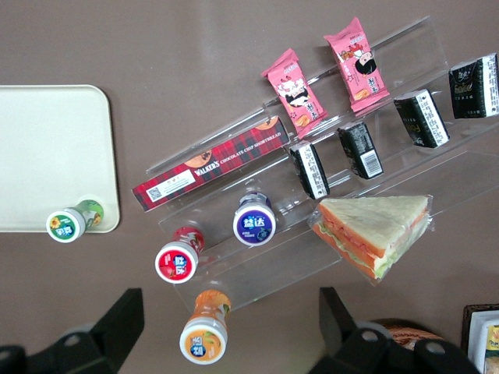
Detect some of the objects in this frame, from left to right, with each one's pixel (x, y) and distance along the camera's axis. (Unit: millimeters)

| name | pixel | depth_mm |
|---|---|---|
| white tray | [56, 146] | 541 |
| white bottle orange label | [203, 344] | 351 |
| red plaid cookie box | [267, 137] | 420 |
| pink snack package | [303, 107] | 454 |
| black snack package | [309, 170] | 397 |
| pink snack package | [353, 55] | 436 |
| black snack package | [356, 142] | 386 |
| wrapped sandwich | [372, 234] | 311 |
| clear acrylic display stand | [412, 58] | 498 |
| black snack package | [418, 111] | 378 |
| black snack package | [473, 84] | 376 |
| white tray | [480, 322] | 551 |

